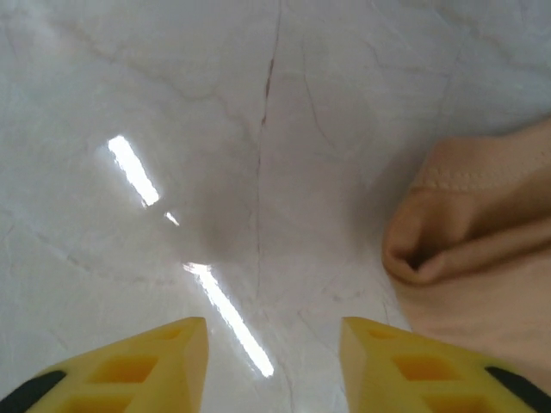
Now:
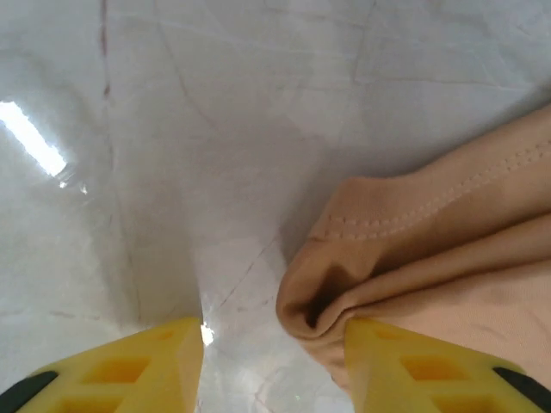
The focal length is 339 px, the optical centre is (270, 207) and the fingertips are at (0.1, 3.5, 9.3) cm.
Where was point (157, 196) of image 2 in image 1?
[285, 197]
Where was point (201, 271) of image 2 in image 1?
[309, 262]
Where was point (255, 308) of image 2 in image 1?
[348, 299]
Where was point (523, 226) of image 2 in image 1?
out of view
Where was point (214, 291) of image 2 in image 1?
[317, 280]
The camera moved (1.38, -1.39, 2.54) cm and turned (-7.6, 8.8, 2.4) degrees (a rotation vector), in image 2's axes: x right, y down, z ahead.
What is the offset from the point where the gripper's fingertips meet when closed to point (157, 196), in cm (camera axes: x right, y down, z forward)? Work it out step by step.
Match in image 1: (285, 197)
Lens distortion: small
Without the rotation = (285, 197) rotated by (7.6, -8.8, -2.4) degrees = (231, 152)
Shift in x = 231 - 157 = 74 px
Pixels from centre = 231 - 270 = -39 px
Depth = (focal length * move right - pixels from centre * move ahead) / shift = (339 * 1.38 - (-39) * 2.54) / 74 = (467.82 - (-99.06)) / 74 = 566.88 / 74 = 7.7 cm
Right of the camera = (x - centre x) * depth / focal length = (157 - 270) * 7.7 / 339 = -2.6 cm
Down from the camera = (y - centre y) * depth / focal length = (196 - 207) * 7.7 / 339 = -0.2 cm
From the fingertips = (right, down, depth) - fingertips = (-2.6, -0.2, 7.7) - (0.1, 3.5, 9.3) = (-2.7, -3.7, -1.6) cm
Would the fingertips close on that exact spot? no
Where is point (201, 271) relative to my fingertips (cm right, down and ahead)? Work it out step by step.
Match in image 1: (309, 262)
Lens distortion: small
Without the rotation = (309, 262) rotated by (7.6, -8.8, -2.4) degrees = (258, 216)
Shift in x = 258 - 201 = 57 px
Pixels from centre = 258 - 270 = -12 px
Depth = (focal length * move right - pixels from centre * move ahead) / shift = (339 * 1.38 - (-12) * 2.54) / 57 = (467.82 - (-30.48)) / 57 = 498.3 / 57 = 8.7 cm
Right of the camera = (x - centre x) * depth / focal length = (201 - 270) * 8.7 / 339 = -1.8 cm
Down from the camera = (y - centre y) * depth / focal length = (271 - 207) * 8.7 / 339 = 1.6 cm
From the fingertips = (right, down, depth) - fingertips = (-1.8, 1.6, 8.7) - (0.1, 3.5, 9.3) = (-1.9, -1.9, -0.6) cm
Would the fingertips close on that exact spot? no
